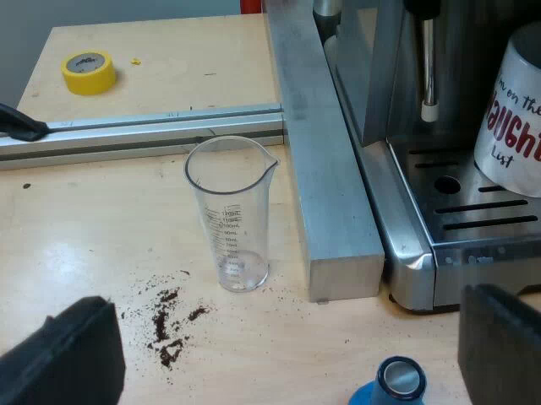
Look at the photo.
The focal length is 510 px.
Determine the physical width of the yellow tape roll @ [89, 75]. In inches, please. ~2.1 in.
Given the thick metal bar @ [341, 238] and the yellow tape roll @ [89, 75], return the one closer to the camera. The thick metal bar.
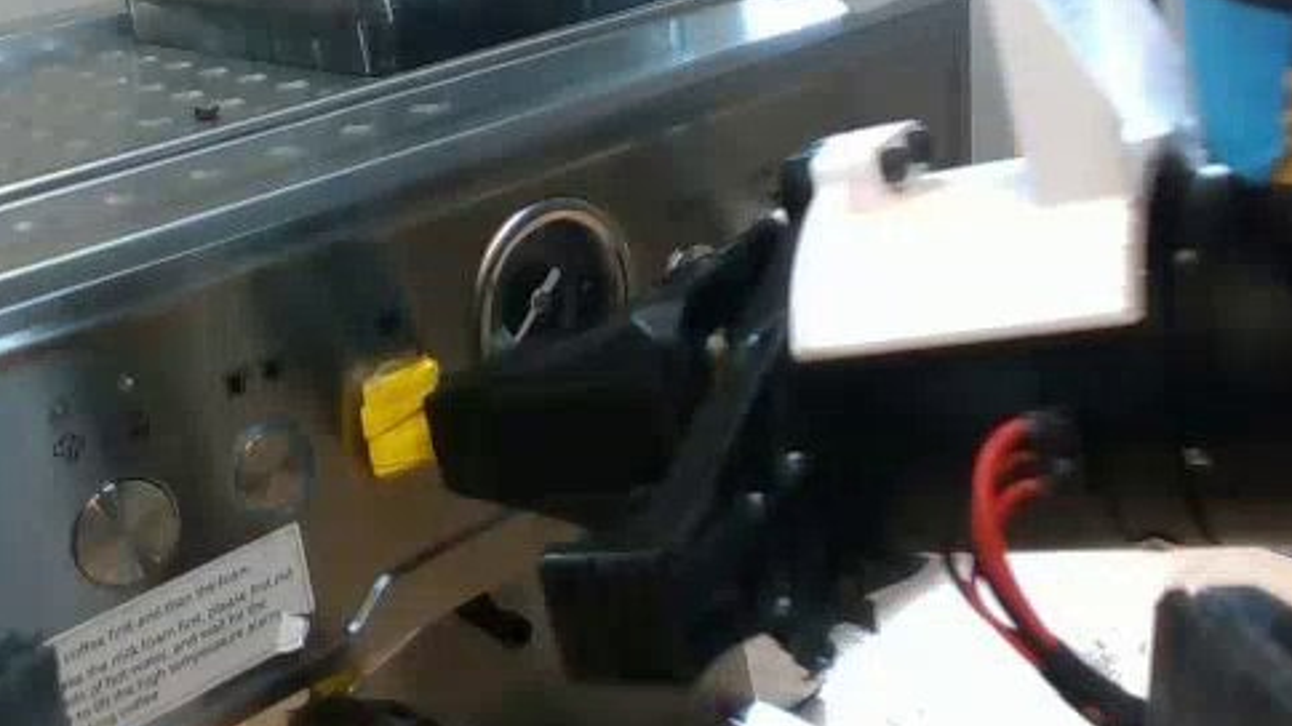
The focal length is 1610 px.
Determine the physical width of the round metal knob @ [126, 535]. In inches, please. ~0.8 in.
